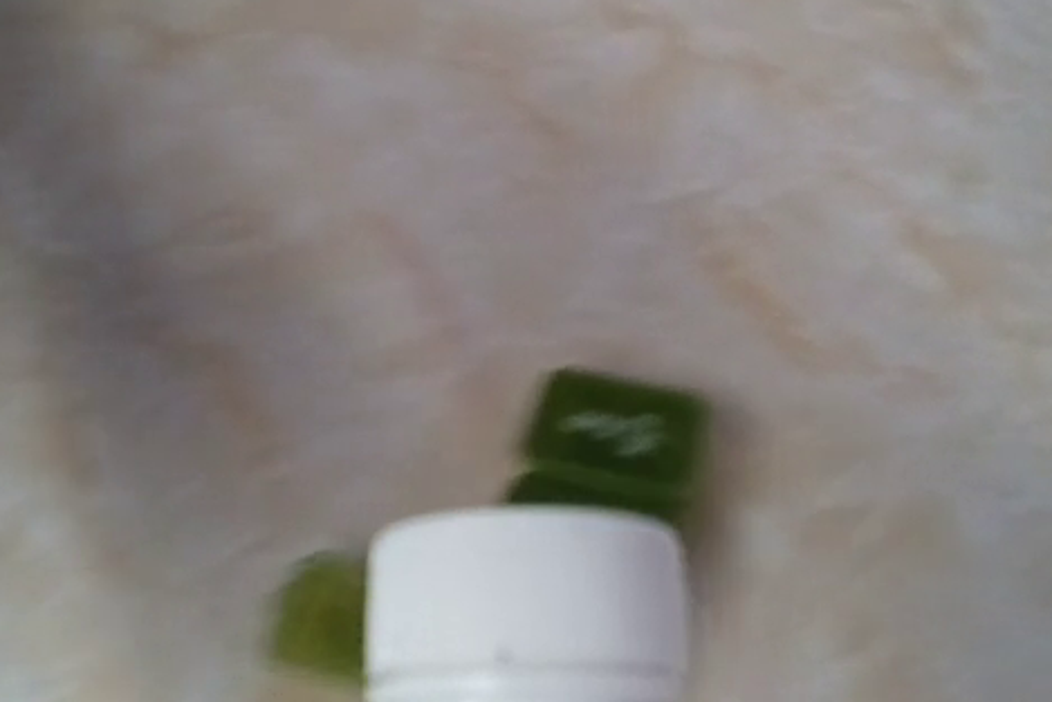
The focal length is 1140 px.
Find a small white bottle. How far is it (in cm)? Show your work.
Pixel: (526, 626)
Edges: (366, 644), (685, 644)
Apparent size = 685 − 366 = 319 px
Real size ≈ 2.4 cm
Distance = focal length × real size ÷ apparent size = 1140 × 2.4 ÷ 319 = 8.6 cm
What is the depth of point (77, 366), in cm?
33.0
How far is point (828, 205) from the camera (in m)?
0.329
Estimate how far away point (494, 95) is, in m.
0.379
